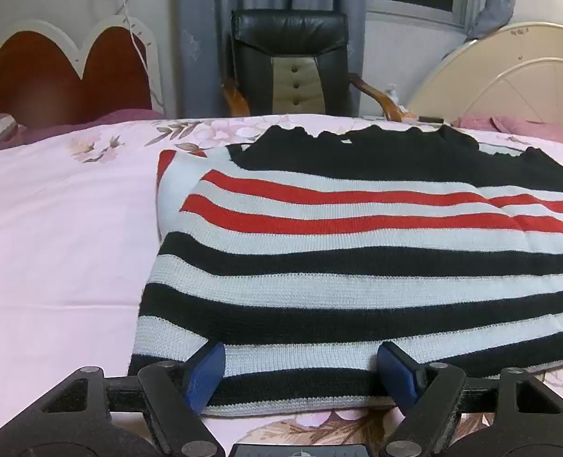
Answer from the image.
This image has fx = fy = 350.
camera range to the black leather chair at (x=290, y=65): 1.196 metres
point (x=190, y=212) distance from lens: 0.209 metres
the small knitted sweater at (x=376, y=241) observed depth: 0.198 metres
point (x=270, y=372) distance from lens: 0.142 metres
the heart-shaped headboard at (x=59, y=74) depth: 1.297 metres
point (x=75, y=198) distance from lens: 0.280 metres
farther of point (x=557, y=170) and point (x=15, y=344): point (x=557, y=170)
